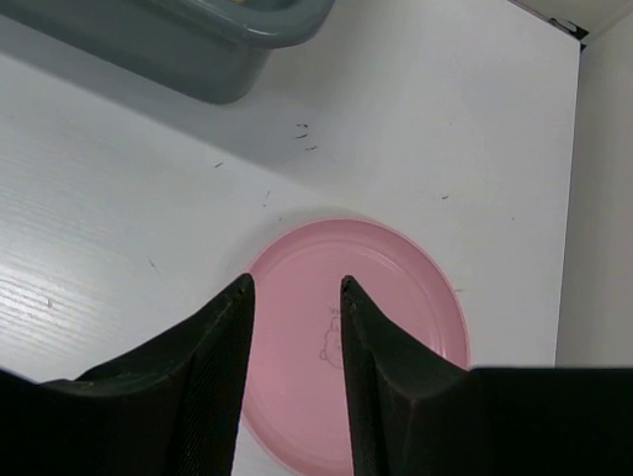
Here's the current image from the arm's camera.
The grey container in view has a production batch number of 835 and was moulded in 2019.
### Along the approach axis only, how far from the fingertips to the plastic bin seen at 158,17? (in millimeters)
Around 211 millimeters.

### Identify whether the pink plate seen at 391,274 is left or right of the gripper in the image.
Right.

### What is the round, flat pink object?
A plate

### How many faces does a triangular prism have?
Five

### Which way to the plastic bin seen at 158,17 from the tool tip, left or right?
Left.

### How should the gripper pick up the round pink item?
Grasp it gently by the rim

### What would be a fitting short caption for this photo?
Gripper above a tabletop

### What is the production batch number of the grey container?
The grey container's production batch number is 835.

